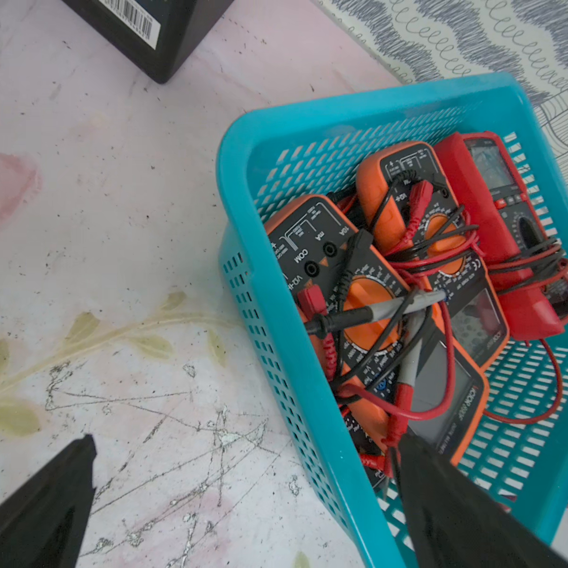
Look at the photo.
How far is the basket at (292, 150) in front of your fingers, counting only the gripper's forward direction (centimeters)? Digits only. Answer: 11.7
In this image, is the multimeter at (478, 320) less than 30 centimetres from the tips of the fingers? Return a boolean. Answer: True
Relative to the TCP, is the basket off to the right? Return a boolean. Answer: True
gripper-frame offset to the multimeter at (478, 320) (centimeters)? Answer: 18.1 to the right, 5.3 down, 14.4 forward
